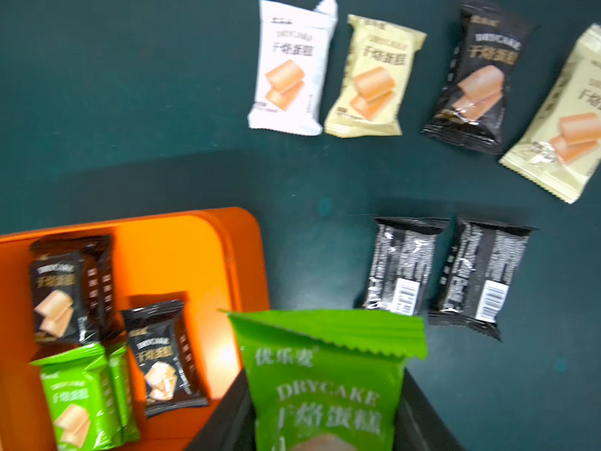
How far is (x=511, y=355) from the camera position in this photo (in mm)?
191

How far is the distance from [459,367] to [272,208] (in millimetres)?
190

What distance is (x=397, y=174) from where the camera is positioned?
192 millimetres

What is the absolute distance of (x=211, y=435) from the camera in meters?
0.066

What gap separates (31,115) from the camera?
0.792 feet

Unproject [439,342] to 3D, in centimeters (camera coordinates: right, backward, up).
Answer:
(11.1, -19.6, -8.6)

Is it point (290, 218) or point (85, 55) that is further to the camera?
point (85, 55)

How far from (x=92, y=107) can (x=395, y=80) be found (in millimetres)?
258

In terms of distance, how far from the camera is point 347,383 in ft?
0.219

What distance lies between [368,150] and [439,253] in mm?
91

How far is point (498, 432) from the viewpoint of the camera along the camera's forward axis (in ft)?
0.643

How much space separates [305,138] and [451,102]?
0.348ft

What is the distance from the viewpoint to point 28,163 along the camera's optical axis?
0.802ft

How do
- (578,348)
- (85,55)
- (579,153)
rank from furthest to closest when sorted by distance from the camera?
(85,55) > (578,348) > (579,153)

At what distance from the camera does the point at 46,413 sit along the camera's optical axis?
215 mm

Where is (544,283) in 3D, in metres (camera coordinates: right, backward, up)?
(0.188, -0.185, -0.042)

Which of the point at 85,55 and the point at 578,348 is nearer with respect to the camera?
the point at 578,348
